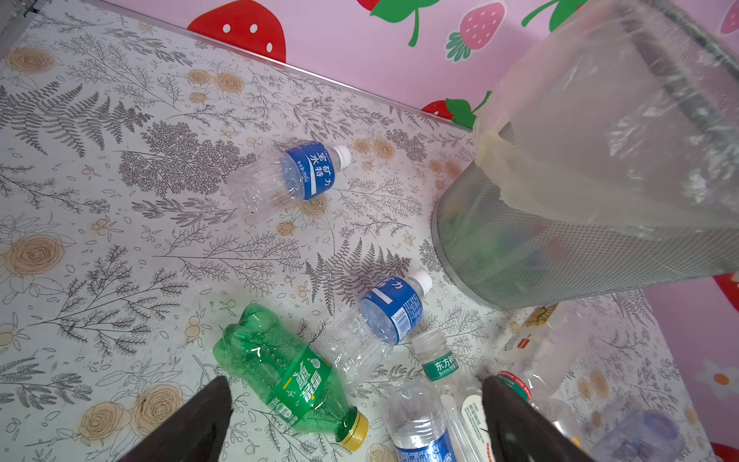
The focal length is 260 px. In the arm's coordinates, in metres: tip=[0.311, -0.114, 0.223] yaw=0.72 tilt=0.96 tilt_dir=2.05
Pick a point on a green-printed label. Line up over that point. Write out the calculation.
Green-printed label: at (291, 400)
Going straight down, the gripper lands at: (298, 385)
Gap right in the image ≈ -0.005 m
Gap up in the image ≈ -0.010 m
Image right, in the arm's axes = (cos(yaw), sin(yaw)) = (cos(0.72), sin(0.72)) = (0.752, 0.659)
Image up, in the arm's axes = (-sin(yaw), cos(yaw)) = (-0.659, 0.752)
Move = gap right × image right + gap up × image up = -0.005 × (0.752, 0.659) + (-0.010) × (-0.659, 0.752) = (0.003, -0.011) m
New position = tip + move = (0.311, -0.114) + (0.003, -0.011) = (0.314, -0.125) m
Length of the move = √(0.003² + (-0.011)²) = 0.011 m
Lined up to begin with (within 0.02 m)? 0.011 < 0.02, so yes
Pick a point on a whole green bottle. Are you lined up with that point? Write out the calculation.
Whole green bottle: at (260, 352)
Going straight down, the gripper lands at: (298, 385)
Gap right in the image ≈ -0.036 m
Gap up in the image ≈ 0.025 m
Image right, in the arm's axes = (cos(yaw), sin(yaw)) = (cos(0.72), sin(0.72)) = (0.752, 0.659)
Image up, in the arm's axes = (-sin(yaw), cos(yaw)) = (-0.659, 0.752)
Move = gap right × image right + gap up × image up = -0.036 × (0.752, 0.659) + 0.025 × (-0.659, 0.752) = (-0.044, -0.005) m
New position = tip + move = (0.311, -0.114) + (-0.044, -0.005) = (0.267, -0.119) m
Length of the move = √((-0.044)² + (-0.005)²) = 0.044 m
Lined up (within 0.02 m)? 0.044 ≥ 0.02, so no
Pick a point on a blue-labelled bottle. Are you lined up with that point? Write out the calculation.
Blue-labelled bottle: at (268, 186)
Going straight down, the gripper lands at: (298, 385)
Gap right in the image ≈ -0.052 m
Gap up in the image ≈ 0.183 m
Image right, in the arm's axes = (cos(yaw), sin(yaw)) = (cos(0.72), sin(0.72)) = (0.752, 0.659)
Image up, in the arm's axes = (-sin(yaw), cos(yaw)) = (-0.659, 0.752)
Move = gap right × image right + gap up × image up = -0.052 × (0.752, 0.659) + 0.183 × (-0.659, 0.752) = (-0.160, 0.103) m
New position = tip + move = (0.311, -0.114) + (-0.160, 0.103) = (0.151, -0.011) m
Length of the move = √((-0.160)² + 0.103²) = 0.190 m
Lined up (within 0.02 m)? 0.190 ≥ 0.02, so no
